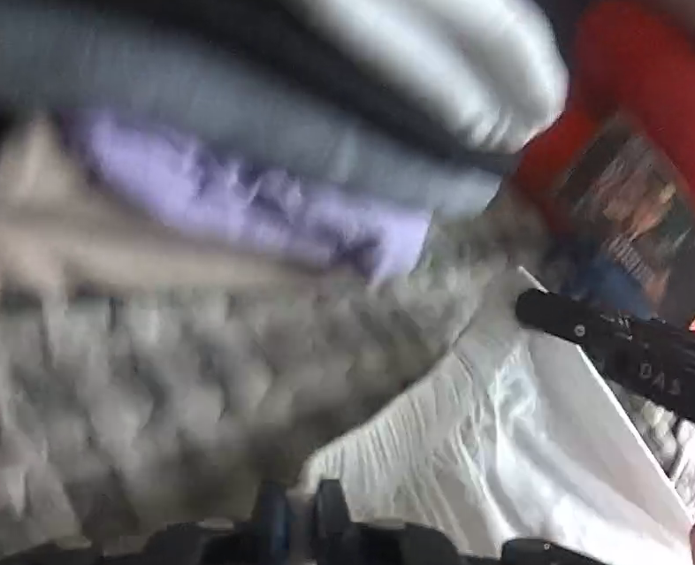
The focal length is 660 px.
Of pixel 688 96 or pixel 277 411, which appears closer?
pixel 277 411

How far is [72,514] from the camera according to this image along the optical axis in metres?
0.14

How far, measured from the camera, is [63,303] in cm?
18.0

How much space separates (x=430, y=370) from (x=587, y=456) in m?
0.09

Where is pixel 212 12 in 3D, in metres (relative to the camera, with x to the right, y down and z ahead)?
(-0.032, -0.068, 0.153)

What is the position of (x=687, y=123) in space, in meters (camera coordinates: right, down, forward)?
(0.274, -0.132, 0.471)

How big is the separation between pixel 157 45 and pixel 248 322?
0.10 m

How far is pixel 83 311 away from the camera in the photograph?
0.604 feet

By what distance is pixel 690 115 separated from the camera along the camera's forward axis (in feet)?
1.53

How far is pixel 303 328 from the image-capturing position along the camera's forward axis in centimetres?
24.5

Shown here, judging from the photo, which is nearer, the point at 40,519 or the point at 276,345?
the point at 40,519

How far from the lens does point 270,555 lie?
10.4 centimetres

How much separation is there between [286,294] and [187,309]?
4.7cm

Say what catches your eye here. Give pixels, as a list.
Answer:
- white garment (490, 451)

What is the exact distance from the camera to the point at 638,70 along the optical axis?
47.3cm

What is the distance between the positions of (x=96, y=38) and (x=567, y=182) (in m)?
0.34

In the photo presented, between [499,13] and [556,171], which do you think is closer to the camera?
[499,13]

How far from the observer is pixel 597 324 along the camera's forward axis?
0.869ft
